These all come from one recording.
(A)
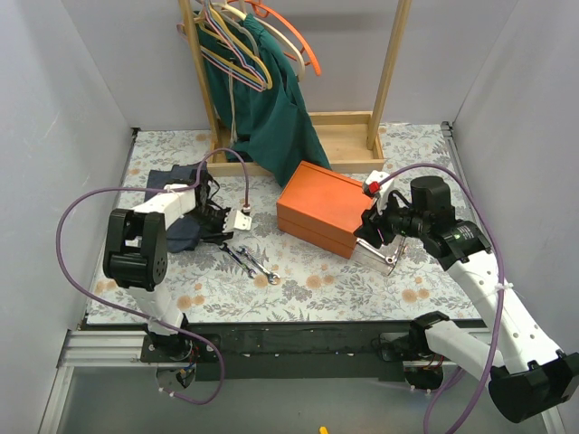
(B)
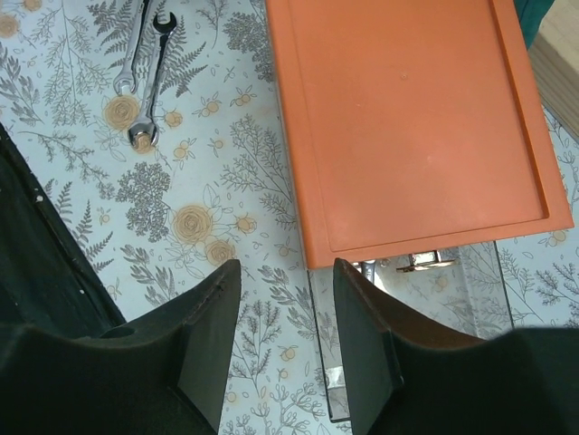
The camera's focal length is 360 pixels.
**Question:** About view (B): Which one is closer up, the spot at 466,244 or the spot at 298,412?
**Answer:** spot at 466,244

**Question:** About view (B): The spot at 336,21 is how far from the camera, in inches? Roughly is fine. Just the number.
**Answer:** 9

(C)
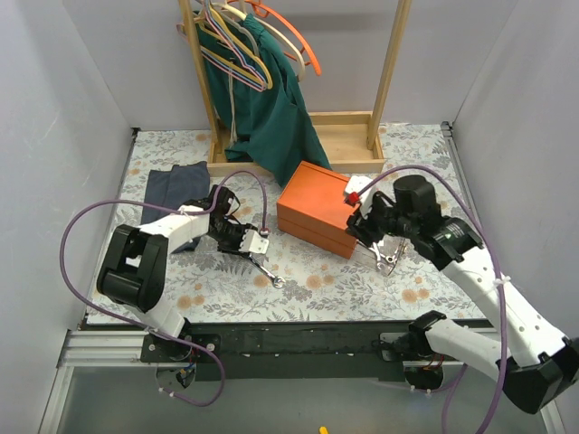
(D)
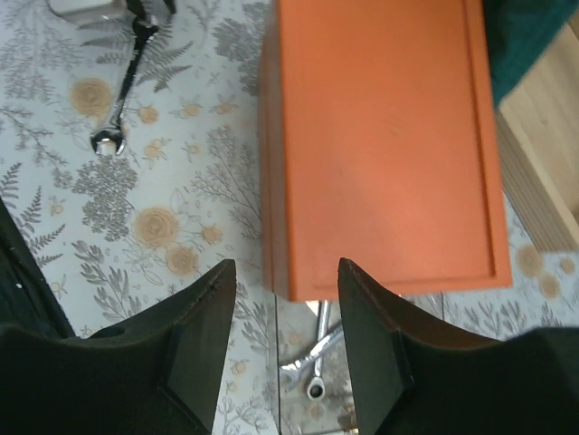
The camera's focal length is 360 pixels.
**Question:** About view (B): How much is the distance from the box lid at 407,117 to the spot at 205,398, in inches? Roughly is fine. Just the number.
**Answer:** 8

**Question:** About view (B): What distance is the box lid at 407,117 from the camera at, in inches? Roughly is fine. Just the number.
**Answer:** 9

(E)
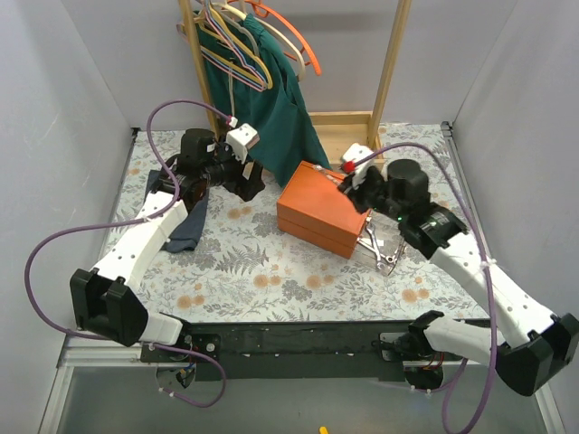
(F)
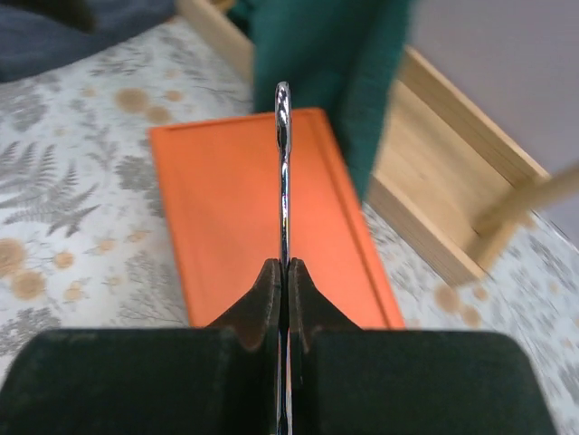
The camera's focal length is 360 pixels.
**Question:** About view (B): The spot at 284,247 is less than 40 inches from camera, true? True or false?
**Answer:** True

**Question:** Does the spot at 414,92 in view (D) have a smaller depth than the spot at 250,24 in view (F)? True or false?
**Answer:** True

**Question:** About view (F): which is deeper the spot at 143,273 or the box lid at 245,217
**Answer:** spot at 143,273

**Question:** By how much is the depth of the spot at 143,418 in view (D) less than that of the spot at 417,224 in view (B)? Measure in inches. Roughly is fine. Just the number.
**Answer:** 6

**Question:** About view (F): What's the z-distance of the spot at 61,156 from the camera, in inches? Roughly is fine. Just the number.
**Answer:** 16

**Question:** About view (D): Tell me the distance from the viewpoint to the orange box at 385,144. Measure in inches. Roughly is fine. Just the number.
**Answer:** 10

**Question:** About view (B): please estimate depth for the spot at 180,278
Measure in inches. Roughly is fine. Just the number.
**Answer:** 14

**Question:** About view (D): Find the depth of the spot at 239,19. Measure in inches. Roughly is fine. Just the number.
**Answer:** 15

